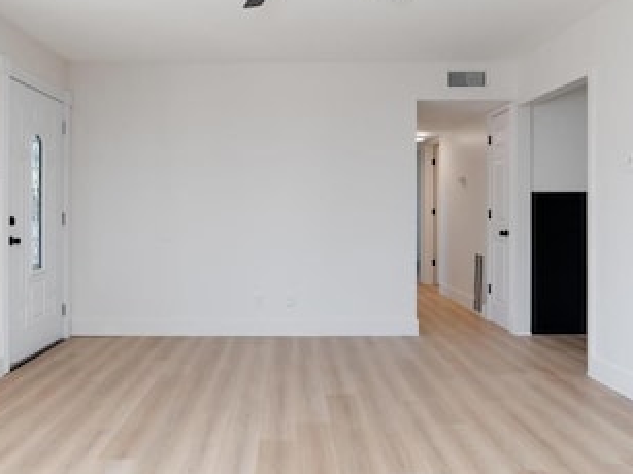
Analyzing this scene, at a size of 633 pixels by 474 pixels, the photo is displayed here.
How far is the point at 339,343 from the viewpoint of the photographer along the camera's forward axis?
474 centimetres

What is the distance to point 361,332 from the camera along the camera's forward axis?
5.01m

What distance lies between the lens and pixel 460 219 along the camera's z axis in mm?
6771

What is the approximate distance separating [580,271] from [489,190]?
1188 mm

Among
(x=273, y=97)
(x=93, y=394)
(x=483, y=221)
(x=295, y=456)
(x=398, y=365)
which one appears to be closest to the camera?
(x=295, y=456)

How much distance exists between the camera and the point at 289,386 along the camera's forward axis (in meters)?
3.56

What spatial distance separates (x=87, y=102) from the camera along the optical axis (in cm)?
493

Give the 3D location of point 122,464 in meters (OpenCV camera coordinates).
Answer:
(-0.89, 1.03, 2.47)

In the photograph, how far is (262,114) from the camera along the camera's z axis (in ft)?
16.2

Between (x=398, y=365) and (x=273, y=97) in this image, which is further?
(x=273, y=97)

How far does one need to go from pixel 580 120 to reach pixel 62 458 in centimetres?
488

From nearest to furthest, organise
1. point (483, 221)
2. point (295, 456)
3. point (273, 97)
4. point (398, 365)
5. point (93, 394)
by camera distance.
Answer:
point (295, 456) → point (93, 394) → point (398, 365) → point (273, 97) → point (483, 221)

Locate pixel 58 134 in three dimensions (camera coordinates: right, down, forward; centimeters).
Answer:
(-231, -93, 467)

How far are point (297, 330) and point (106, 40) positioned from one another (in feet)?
9.95

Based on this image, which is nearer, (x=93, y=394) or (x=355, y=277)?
(x=93, y=394)

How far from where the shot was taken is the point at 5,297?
382cm

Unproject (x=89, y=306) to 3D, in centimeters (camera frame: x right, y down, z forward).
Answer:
(-214, 63, 502)

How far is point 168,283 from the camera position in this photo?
5019 mm

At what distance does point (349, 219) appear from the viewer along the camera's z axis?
5.01 m

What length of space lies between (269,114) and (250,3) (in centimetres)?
222

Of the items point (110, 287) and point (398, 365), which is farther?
point (110, 287)

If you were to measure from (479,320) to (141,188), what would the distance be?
370cm

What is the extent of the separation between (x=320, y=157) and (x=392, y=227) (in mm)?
956
